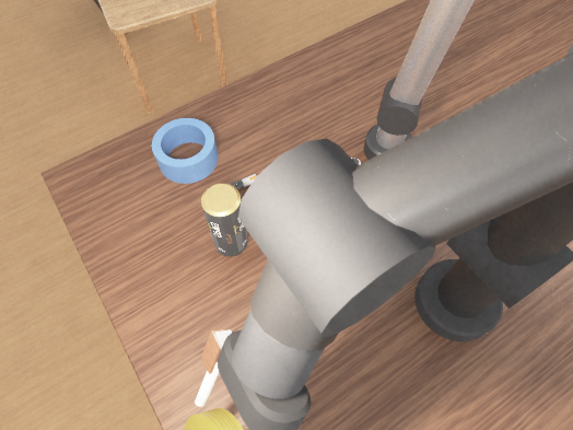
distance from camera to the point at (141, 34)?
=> 232.2 cm.
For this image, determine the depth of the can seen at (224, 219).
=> 57.3 cm.
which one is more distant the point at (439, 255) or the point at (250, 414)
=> The point at (439, 255).
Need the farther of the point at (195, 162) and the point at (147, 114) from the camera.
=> The point at (147, 114).
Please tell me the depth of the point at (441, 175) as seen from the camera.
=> 24.0 cm.
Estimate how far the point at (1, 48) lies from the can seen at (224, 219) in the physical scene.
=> 239.1 cm.
